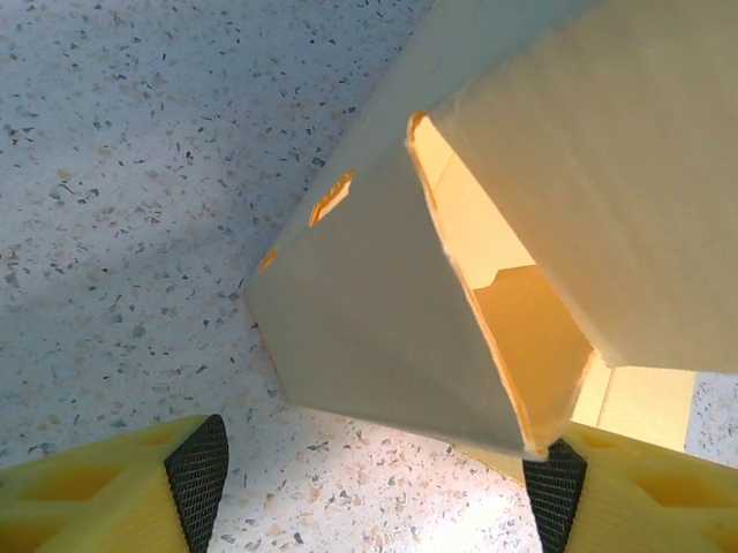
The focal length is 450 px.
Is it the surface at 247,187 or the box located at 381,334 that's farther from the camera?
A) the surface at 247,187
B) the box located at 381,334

A

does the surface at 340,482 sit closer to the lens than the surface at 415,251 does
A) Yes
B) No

B

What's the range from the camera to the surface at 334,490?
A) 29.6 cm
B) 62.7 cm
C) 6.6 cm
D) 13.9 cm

D

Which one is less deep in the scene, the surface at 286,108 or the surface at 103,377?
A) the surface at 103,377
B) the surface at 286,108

A

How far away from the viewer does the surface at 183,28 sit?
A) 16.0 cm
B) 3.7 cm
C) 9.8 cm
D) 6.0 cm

A

